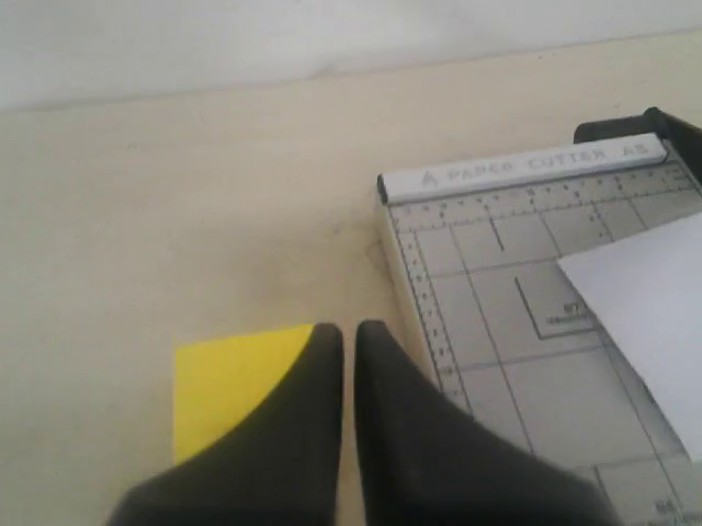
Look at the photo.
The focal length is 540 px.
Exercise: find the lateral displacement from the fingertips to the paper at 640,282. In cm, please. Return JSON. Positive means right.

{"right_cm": 14.6}

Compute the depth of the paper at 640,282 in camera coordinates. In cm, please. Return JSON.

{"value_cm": 27.7}

